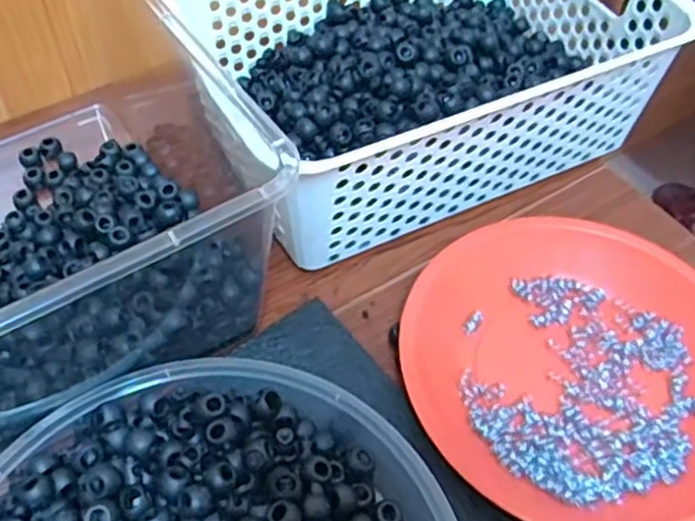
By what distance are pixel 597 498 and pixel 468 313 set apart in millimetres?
123

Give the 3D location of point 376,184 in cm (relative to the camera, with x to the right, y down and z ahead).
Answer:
(1.7, -4.4, 41.6)

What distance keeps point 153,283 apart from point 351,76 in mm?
190

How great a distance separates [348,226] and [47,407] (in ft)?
0.634

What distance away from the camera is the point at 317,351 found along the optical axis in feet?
1.373

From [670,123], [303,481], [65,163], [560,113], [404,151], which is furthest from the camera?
[670,123]

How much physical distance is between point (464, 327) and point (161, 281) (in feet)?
0.596

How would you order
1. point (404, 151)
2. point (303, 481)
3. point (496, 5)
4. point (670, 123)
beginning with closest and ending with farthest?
point (303, 481)
point (404, 151)
point (496, 5)
point (670, 123)

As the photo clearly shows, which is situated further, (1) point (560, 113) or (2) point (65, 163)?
(2) point (65, 163)

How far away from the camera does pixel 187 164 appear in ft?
1.647

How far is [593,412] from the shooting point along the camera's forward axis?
0.408m

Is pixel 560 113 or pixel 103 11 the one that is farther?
pixel 103 11

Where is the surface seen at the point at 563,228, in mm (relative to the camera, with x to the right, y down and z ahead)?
(140, -21, 472)

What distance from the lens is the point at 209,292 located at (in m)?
0.382

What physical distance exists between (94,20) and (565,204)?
37.4 centimetres

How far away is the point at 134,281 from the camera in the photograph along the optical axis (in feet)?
1.332

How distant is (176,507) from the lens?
33.4cm

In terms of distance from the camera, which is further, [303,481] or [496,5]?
[496,5]

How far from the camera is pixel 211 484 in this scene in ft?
1.106

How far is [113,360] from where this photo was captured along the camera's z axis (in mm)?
367

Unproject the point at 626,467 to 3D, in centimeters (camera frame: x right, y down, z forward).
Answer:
(14.6, 10.8, 38.9)

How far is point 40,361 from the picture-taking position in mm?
382

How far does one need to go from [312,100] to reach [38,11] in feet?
0.710
